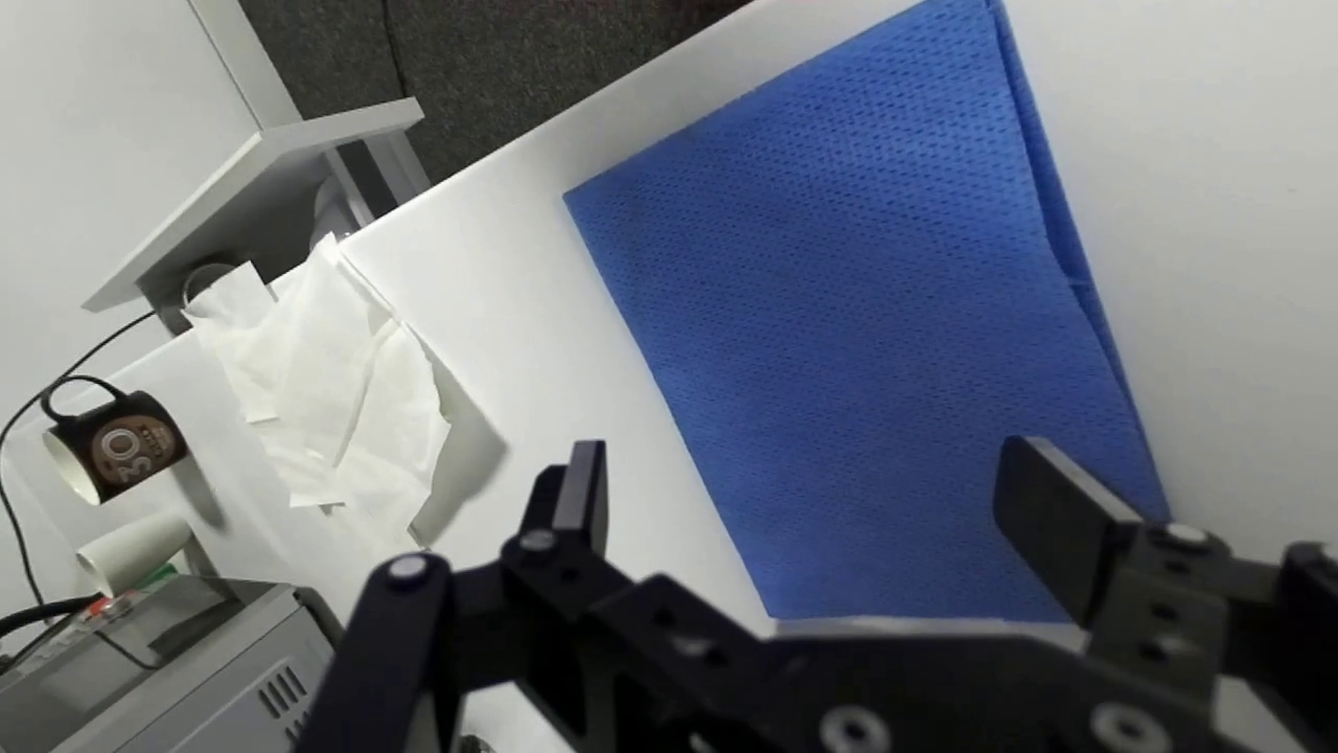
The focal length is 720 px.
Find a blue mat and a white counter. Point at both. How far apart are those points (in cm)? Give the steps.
Blue mat: pixel (837, 314), depth ≈ 29.2 cm
White counter: pixel (492, 283), depth ≈ 39.7 cm
Difference in the image plane ≈ 16.7 cm
Depth difference = 39.7 − 29.2 = 10.5 cm
Distance = √(difference in the image plane² + depth difference²) = √(16.7² + 10.5²) = 19.7 cm
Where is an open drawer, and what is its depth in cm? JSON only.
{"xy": [251, 195], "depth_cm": 66.4}
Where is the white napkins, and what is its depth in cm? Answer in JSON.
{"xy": [335, 388], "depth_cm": 51.8}
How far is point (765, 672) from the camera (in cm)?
8.0
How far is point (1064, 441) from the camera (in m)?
0.27
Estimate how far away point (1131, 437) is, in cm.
25.2
